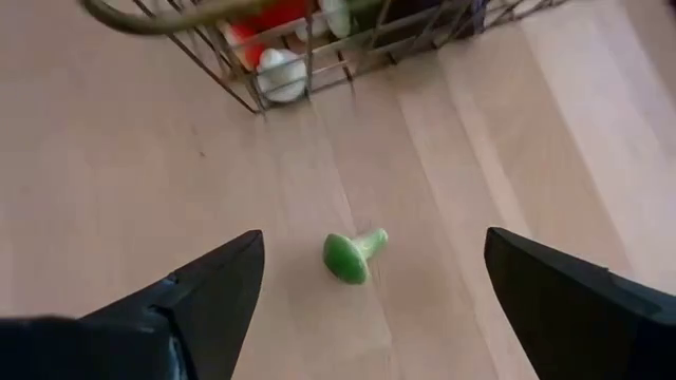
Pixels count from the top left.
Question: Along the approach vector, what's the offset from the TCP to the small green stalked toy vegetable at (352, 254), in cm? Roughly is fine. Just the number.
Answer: 5

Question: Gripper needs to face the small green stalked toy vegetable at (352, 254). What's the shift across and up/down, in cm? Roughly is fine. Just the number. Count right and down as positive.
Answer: (0, 3)

